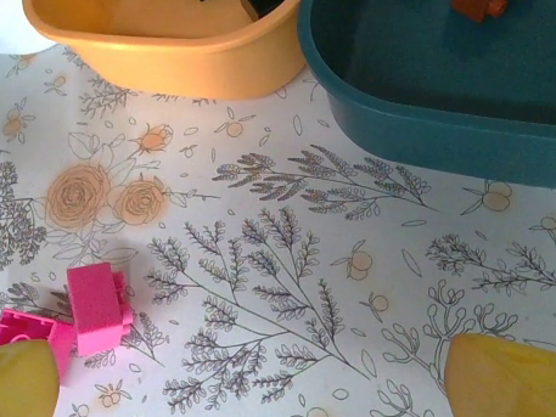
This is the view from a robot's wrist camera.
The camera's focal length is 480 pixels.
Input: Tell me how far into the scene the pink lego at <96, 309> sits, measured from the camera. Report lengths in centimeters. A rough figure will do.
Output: approx. 20 centimeters
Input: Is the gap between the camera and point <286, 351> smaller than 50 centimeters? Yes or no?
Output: yes
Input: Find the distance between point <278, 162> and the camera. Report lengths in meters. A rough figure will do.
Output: approx. 0.25 meters
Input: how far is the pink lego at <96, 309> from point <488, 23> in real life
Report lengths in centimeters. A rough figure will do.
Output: approx. 24 centimeters
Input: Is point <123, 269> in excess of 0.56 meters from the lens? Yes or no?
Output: no
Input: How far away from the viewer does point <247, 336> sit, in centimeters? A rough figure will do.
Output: approx. 22 centimeters
